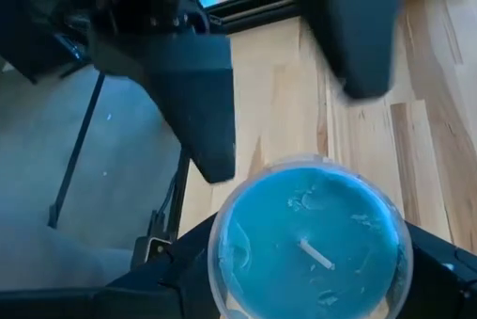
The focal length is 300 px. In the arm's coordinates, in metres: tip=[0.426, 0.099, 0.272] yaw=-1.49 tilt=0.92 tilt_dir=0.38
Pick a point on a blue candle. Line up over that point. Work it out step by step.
Blue candle: at (309, 245)
Spot straight below the gripper: (305, 221)
Offset right in the image ~ 0.008 m
Offset up in the image ~ -0.016 m
Image right, in the arm's axes = (cos(yaw), sin(yaw)) = (cos(-1.49), sin(-1.49)) = (0.081, -0.997)
Image up, in the arm's axes = (-sin(yaw), cos(yaw)) = (0.997, 0.081)
Move = offset right * image right + offset up * image up = 0.008 * (0.081, -0.997) + (-0.016) * (0.997, 0.081) = (-0.015, -0.009) m
Target = tip + move = (0.426, 0.099) + (-0.015, -0.009) = (0.411, 0.090) m
Length of the move = sqrt((-0.015)**2 + (-0.009)**2) = 0.017 m
Lined up before moving (within 0.02 m)? 0.017 < 0.02, so yes
